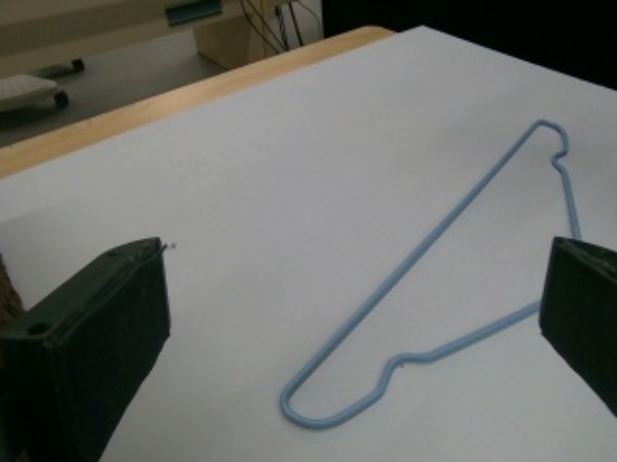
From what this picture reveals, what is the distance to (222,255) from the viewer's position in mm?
307

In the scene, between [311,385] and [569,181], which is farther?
[569,181]

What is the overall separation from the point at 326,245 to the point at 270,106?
218 millimetres

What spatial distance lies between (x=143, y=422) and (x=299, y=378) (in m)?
0.09

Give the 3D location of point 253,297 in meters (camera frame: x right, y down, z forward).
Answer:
(-0.037, 0.044, 0.279)

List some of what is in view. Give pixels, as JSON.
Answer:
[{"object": "hanger", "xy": [417, 253]}]

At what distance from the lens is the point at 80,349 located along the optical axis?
0.209ft

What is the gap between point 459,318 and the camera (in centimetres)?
26.7

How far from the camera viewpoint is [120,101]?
5.609 feet

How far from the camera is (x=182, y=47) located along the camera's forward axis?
2.10 meters

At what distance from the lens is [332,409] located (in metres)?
0.23

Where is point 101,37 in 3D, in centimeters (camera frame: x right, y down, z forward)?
(-64.7, -60.5, 130.1)

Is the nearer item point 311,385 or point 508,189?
point 311,385

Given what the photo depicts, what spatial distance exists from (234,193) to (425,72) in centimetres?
31.5

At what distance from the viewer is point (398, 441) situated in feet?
0.70

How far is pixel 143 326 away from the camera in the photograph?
0.273ft

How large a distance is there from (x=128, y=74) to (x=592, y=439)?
209.0 centimetres

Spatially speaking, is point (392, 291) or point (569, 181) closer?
point (392, 291)
